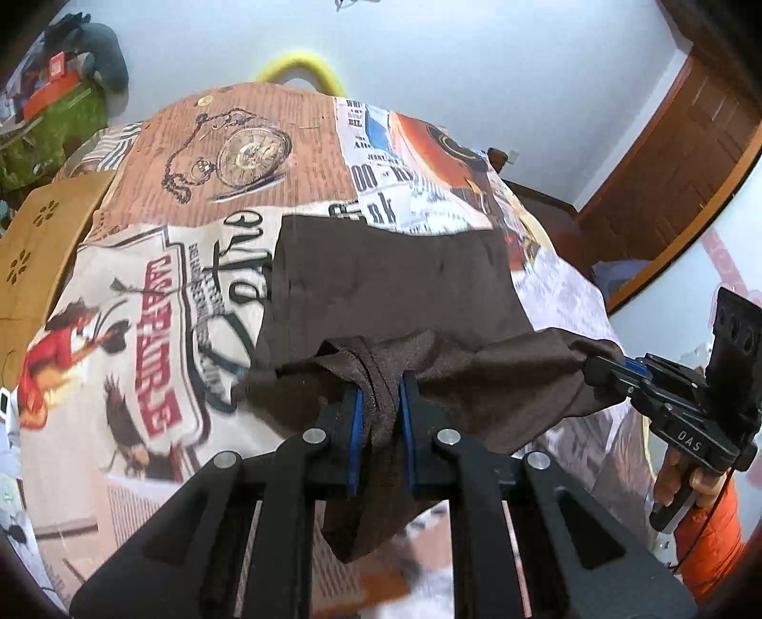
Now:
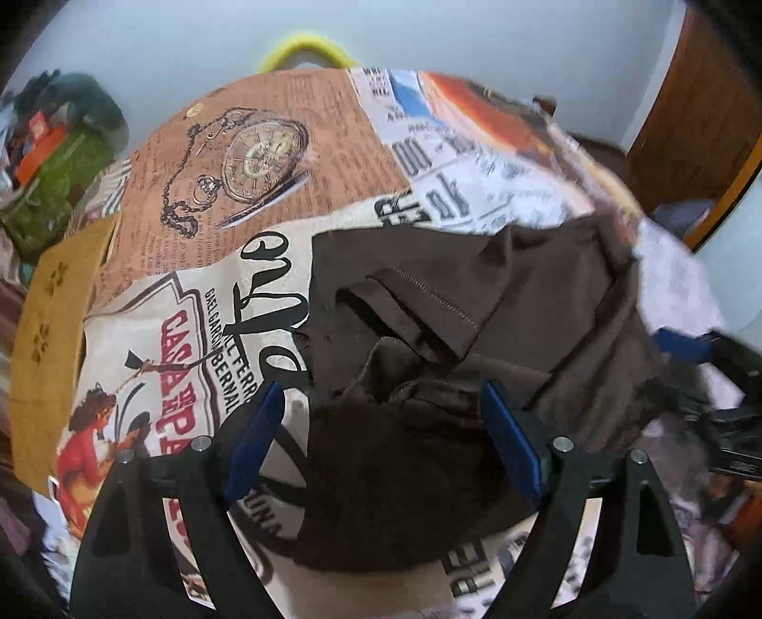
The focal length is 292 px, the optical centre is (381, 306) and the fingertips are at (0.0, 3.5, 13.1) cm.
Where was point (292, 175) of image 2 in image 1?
[273, 174]
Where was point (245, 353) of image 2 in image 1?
[219, 284]
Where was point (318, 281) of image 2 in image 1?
[283, 242]
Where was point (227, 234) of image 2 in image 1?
[213, 207]
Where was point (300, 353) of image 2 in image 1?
[261, 286]
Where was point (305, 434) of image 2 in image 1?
[256, 329]
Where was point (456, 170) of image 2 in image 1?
[393, 191]
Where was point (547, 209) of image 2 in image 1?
[454, 226]
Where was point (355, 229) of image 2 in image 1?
[314, 216]
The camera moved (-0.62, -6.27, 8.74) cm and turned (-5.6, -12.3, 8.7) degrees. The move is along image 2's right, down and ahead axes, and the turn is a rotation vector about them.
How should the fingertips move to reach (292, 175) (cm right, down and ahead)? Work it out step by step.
In image 1: (273, 174)
Lens distortion: too large to triangulate
Depth ≈ 29.0 cm
Right of the camera ≈ -10.0 cm
Down from the camera ≈ -14.5 cm
Offset = (right, down, depth) - fingertips = (-10.0, -14.5, 29.0) - (0.0, 3.5, 13.1) = (-10.0, -18.0, 15.9) cm
Would the fingertips close on that exact spot? no
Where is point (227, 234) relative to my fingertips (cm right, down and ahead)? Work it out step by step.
In image 1: (213, 207)
Lens distortion: too large to triangulate
Depth ≈ 29.0 cm
Right of the camera ≈ -17.4 cm
Down from the camera ≈ -8.1 cm
Offset = (right, down, depth) - fingertips = (-17.4, -8.1, 29.0) - (0.0, 3.5, 13.1) = (-17.4, -11.6, 15.9) cm
Would the fingertips close on that exact spot? no
